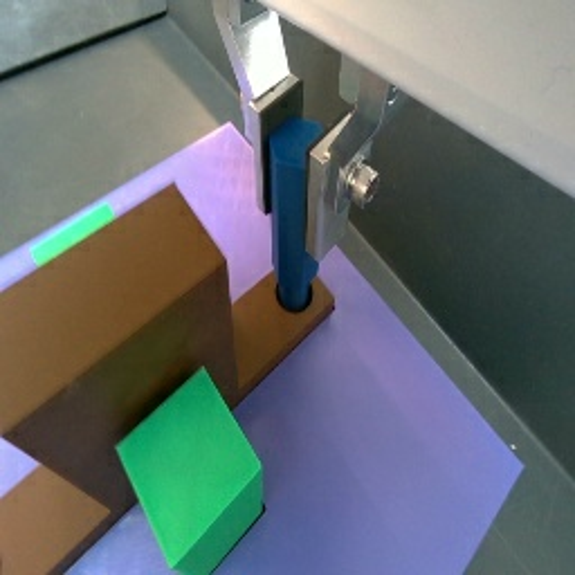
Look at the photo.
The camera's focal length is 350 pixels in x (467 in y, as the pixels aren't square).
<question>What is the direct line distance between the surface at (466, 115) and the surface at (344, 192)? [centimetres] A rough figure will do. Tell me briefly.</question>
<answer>6 centimeters</answer>
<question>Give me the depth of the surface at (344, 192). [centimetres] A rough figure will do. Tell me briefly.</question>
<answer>Around 12 centimeters.</answer>
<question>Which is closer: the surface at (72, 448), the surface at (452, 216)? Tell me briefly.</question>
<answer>The closer one is the surface at (72, 448).</answer>
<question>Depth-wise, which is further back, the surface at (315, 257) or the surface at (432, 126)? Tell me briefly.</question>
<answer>The surface at (432, 126) is further away.</answer>
